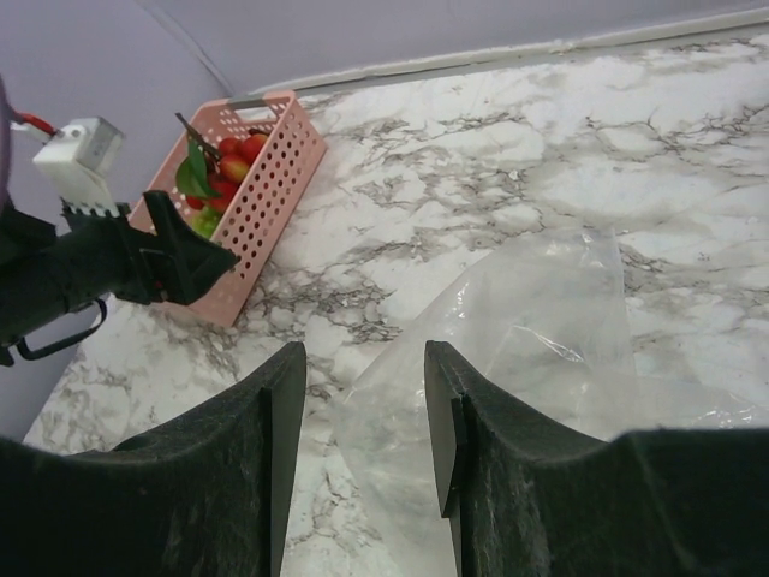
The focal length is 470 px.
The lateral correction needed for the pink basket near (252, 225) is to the left.
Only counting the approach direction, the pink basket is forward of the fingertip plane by 32 cm.
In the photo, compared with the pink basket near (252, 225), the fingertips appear lower.
